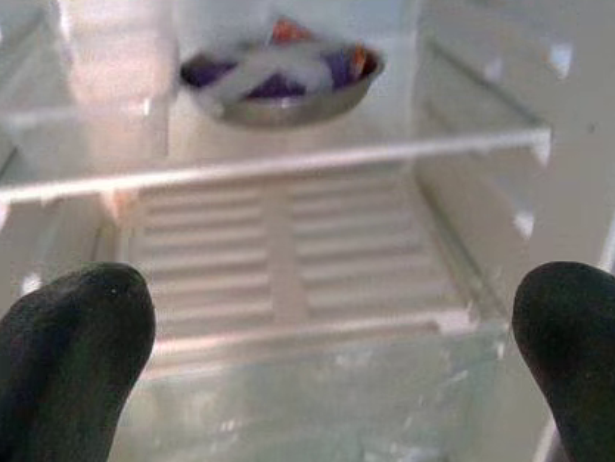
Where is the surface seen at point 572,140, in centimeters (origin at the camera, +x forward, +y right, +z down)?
(38.3, 16.7, -5.6)

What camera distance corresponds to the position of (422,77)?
0.606 metres

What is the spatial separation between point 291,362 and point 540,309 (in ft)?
1.381

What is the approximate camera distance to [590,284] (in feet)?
0.284

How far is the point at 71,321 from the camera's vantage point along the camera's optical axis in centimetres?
7.5

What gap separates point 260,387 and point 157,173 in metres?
0.220

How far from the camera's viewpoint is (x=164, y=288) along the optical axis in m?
0.522

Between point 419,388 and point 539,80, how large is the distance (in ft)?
0.923

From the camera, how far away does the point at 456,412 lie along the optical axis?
0.571 meters

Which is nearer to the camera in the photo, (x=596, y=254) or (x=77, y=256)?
(x=596, y=254)

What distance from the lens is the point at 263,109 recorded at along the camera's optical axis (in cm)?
41.9

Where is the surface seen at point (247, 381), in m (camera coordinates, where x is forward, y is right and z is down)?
(0.506, -0.051, 0.128)

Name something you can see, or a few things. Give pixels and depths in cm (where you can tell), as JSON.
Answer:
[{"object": "metal bowl", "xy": [280, 71], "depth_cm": 44.6}, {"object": "clear crisper drawer", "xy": [308, 409]}]

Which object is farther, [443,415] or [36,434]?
[443,415]

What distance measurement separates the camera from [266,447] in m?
0.568

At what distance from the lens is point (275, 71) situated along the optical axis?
0.447m

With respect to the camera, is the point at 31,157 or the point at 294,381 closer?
the point at 31,157

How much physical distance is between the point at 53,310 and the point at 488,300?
1.546 feet
